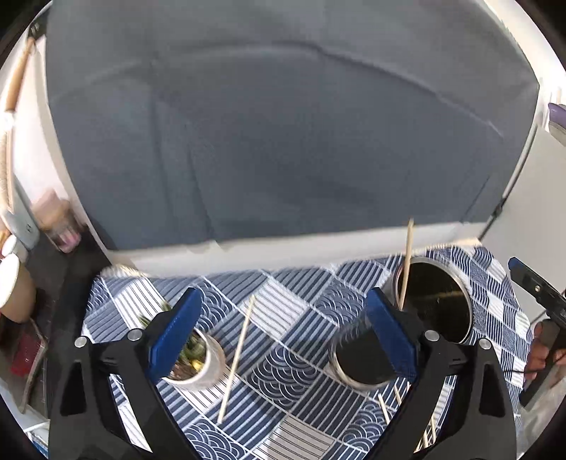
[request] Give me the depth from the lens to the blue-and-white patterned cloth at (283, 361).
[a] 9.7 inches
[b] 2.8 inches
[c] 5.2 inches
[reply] a
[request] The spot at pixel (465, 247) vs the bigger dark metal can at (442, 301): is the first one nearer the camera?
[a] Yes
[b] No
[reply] b
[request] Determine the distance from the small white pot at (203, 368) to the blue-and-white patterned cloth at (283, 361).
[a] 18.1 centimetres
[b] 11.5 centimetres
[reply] b
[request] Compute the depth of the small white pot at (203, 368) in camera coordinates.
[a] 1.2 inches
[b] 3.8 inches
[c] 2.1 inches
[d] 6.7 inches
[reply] d
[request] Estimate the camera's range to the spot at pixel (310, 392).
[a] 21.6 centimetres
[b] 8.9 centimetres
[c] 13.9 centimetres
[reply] a
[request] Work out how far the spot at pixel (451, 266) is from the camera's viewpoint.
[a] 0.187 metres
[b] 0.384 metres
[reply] b
